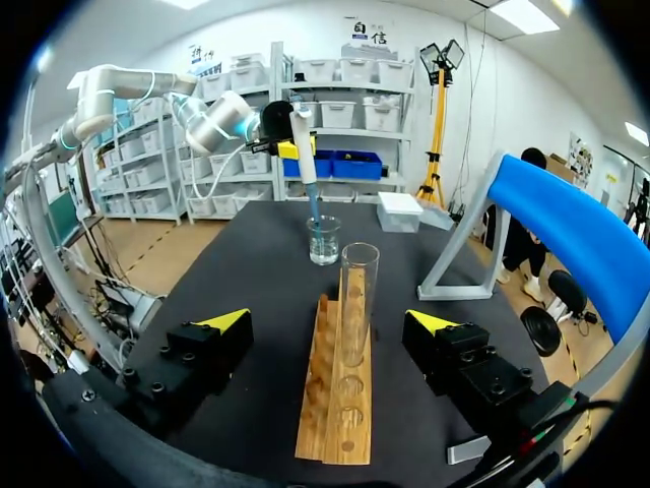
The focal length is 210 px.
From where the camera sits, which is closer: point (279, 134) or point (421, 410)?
point (421, 410)

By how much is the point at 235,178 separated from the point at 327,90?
4.139ft

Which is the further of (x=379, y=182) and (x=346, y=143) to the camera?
(x=346, y=143)

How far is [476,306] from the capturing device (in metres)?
0.32

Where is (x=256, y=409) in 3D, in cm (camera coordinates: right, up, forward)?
(-8.8, -20.6, 18.5)

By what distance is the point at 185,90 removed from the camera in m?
0.46

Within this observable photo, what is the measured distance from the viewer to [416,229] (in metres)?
0.55

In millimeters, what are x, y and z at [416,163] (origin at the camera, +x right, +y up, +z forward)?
(973, 827, 2148)

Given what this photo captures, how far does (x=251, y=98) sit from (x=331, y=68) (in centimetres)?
98.7

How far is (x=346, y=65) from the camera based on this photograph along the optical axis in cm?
133.4

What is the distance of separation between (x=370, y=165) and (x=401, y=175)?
23.64 inches

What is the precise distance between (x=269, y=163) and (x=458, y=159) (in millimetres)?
2094

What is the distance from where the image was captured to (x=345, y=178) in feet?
5.78

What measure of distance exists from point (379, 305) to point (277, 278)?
194mm

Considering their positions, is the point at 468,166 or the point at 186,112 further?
the point at 468,166

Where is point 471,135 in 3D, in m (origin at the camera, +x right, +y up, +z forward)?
(1.662, 1.188, 1.890)

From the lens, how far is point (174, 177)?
2057 mm

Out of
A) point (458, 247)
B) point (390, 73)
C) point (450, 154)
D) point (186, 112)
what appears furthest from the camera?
point (450, 154)

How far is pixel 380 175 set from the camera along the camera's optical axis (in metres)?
1.74

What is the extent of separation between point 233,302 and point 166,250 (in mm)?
2023

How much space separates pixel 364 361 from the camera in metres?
0.17

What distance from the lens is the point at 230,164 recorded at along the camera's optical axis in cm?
182.3

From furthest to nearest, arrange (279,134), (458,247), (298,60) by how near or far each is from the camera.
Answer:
(298,60)
(279,134)
(458,247)
